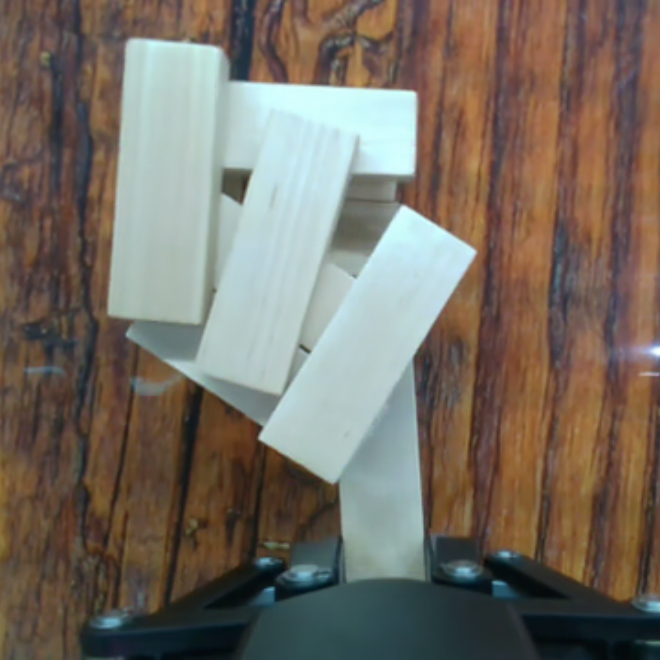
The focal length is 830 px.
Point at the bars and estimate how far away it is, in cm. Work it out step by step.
Position in the image: (272, 239)
Edges: (240, 383), (316, 122)
Apparent size = √((316 − 240)² + (383 − 122)²) = 272 px
Actual size ≈ 7.5 cm
Distance from the camera = focal length × actual size ÷ apparent size = 830 × 7.5 ÷ 272 = 22.9 cm
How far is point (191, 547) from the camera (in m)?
0.32
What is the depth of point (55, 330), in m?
0.31
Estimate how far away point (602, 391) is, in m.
0.32
